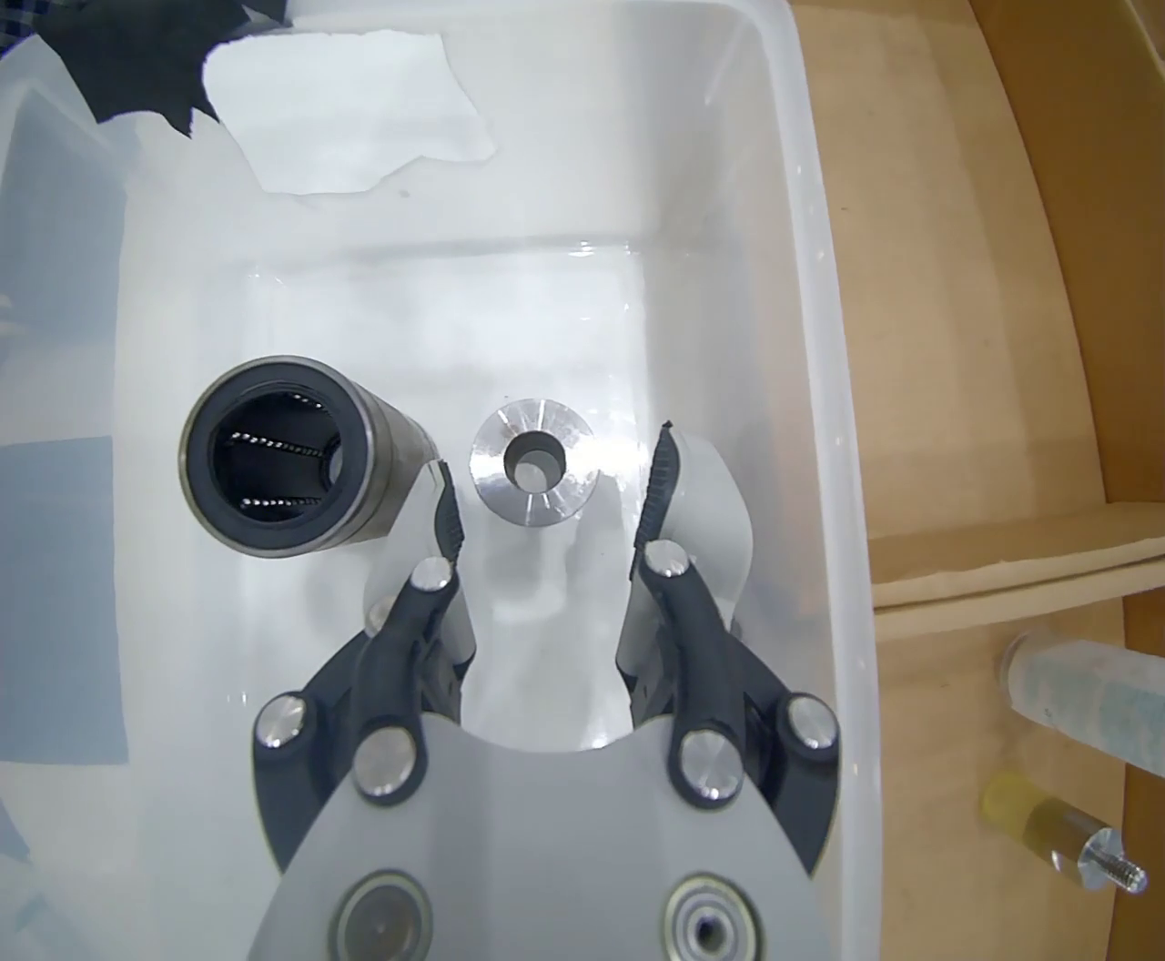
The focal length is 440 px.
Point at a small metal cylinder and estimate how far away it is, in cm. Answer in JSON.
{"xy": [293, 459], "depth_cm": 14.5}
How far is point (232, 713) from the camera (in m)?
0.169
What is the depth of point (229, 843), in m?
0.165
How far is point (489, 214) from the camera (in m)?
0.167
